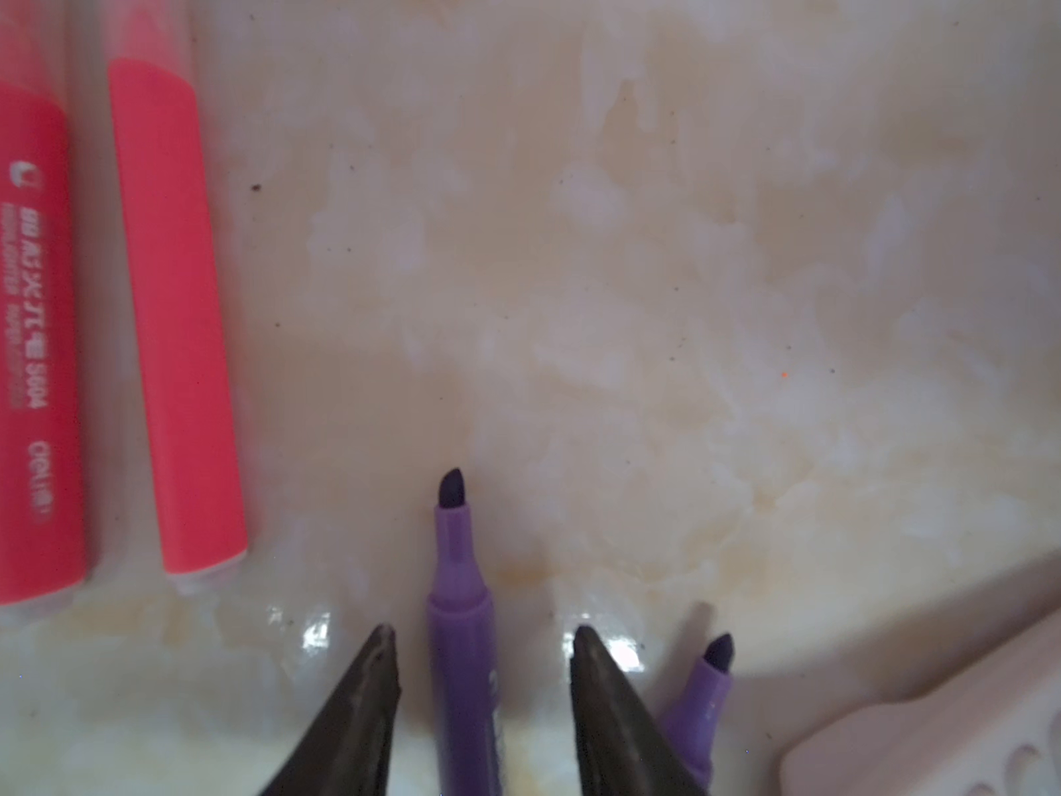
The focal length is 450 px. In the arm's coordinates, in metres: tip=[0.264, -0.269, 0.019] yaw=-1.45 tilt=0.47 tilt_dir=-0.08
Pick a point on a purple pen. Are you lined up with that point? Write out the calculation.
Purple pen: at (459, 603)
Spot straight below the gripper: (476, 655)
Gap right in the image ≈ -0.003 m
Gap up in the image ≈ 0.009 m
Image right, in the arm's axes = (cos(yaw), sin(yaw)) = (cos(-1.45), sin(-1.45)) = (0.121, -0.993)
Image up, in the arm's axes = (-sin(yaw), cos(yaw)) = (0.993, 0.121)
Move = gap right * image right + gap up * image up = -0.003 * (0.121, -0.993) + 0.009 * (0.993, 0.121) = (0.009, 0.004) m
Target = tip + move = (0.264, -0.269) + (0.009, 0.004) = (0.273, -0.265) m
Distance to move = sqrt(0.009^2 + 0.004^2) = 0.010 m
Lined up (within 0.02 m)? 0.010 < 0.02, so yes
